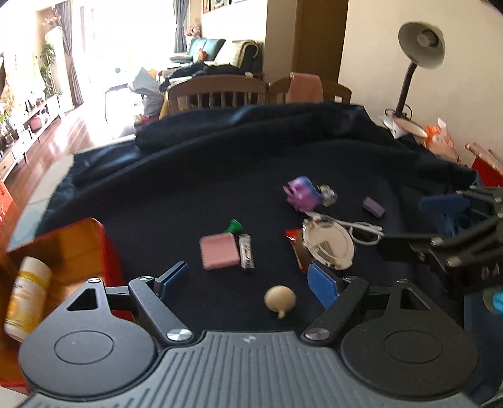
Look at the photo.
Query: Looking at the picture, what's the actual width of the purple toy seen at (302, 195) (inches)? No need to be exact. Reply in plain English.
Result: In reality, the purple toy seen at (302, 195) is 2 in wide.
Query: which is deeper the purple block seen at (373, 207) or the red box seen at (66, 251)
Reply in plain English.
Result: As for the purple block seen at (373, 207) and the red box seen at (66, 251), the farther away is the purple block.
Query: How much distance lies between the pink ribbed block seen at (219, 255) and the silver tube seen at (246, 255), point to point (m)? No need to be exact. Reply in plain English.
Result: distance from the pink ribbed block seen at (219, 255) to the silver tube seen at (246, 255) is roughly 0.03 m
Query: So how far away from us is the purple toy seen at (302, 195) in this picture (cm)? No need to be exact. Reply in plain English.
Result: The distance between the lens and the purple toy seen at (302, 195) is 32 cm.
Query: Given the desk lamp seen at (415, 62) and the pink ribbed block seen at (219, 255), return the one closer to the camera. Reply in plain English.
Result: From the camera's viewpoint, the closer of the desk lamp seen at (415, 62) and the pink ribbed block seen at (219, 255) is the pink ribbed block.
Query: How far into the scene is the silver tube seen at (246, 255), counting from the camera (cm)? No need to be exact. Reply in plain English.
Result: The silver tube seen at (246, 255) is at a depth of 28 cm.
